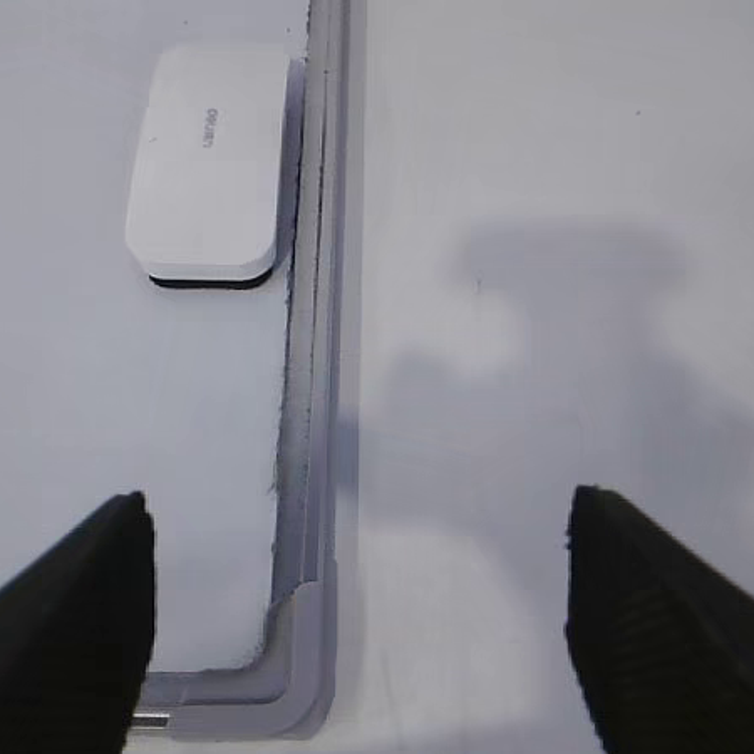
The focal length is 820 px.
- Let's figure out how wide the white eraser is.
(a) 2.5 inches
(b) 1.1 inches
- (a) 2.5 inches
